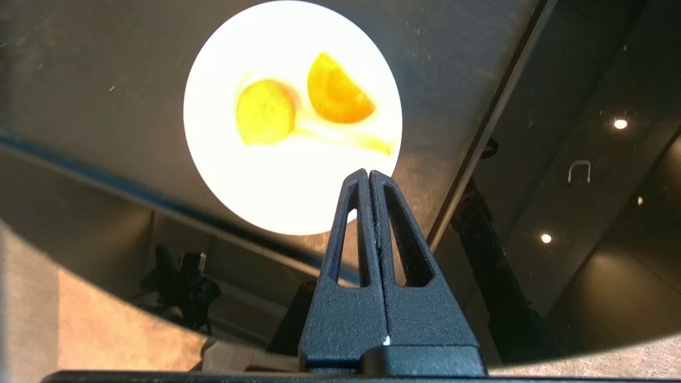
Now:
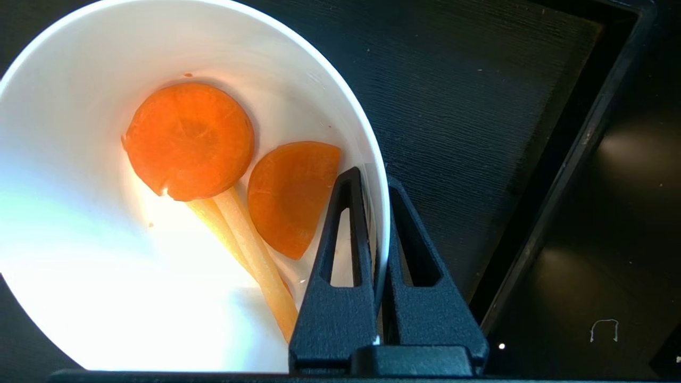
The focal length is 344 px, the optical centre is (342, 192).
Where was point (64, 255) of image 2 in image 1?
[240, 74]
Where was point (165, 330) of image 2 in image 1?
[287, 138]
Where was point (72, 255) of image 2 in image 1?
[243, 76]
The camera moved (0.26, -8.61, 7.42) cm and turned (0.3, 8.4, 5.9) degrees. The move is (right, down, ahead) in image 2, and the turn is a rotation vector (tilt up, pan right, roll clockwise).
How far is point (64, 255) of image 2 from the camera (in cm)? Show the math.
Match in image 1: (240, 74)
Lens distortion: small
With the camera's turn undone = (240, 74) rotated by (-0.3, -8.4, -5.9) degrees = (170, 83)
Shift in y = 83 − 255 = -172 px
Pixels from centre = 83 − 192 = -109 px
Depth = (focal length × move down − pixels from centre × move ahead) / shift = (344 × (-8.61) − (-109) × 7.42) / (-172) = (-2961.84 − (-808.78)) / (-172) = -2153.06 / (-172) = 12.5 cm
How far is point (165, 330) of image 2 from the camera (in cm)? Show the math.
Match in image 1: (287, 138)
Lens distortion: small
With the camera's turn undone = (287, 138) rotated by (-0.3, -8.4, -5.9) degrees = (228, 147)
Shift in y = 147 − 330 = -183 px
Pixels from centre = 147 − 192 = -45 px
Depth = (focal length × move down − pixels from centre × move ahead) / shift = (344 × (-8.61) − (-45) × 7.42) / (-183) = (-2961.84 − (-333.9)) / (-183) = -2627.94 / (-183) = 14.4 cm
